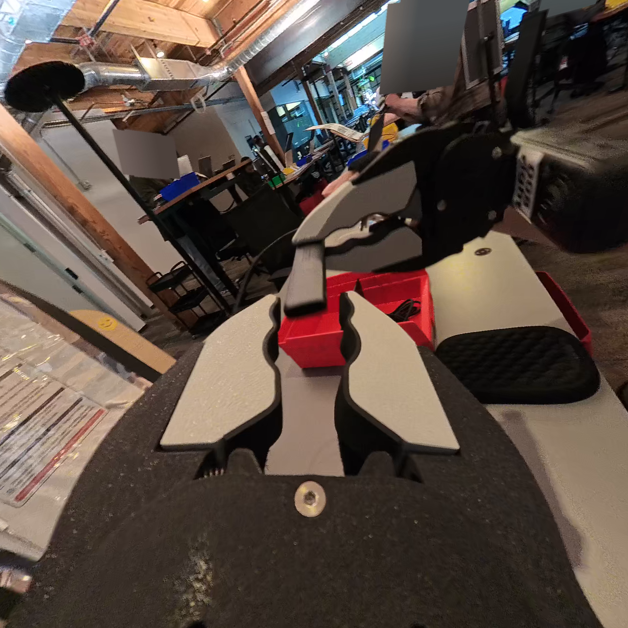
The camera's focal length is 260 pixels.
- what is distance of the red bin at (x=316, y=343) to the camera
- Approximately 50.5 centimetres.
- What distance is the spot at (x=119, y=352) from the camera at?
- Roughly 43.5 centimetres.
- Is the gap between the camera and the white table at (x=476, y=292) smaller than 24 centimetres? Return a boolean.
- false
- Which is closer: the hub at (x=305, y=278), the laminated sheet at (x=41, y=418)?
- Going with the hub.
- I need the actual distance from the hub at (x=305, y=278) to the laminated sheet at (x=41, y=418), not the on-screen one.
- Straight line: 43.2 centimetres.
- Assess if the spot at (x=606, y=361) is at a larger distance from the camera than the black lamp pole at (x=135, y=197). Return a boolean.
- false
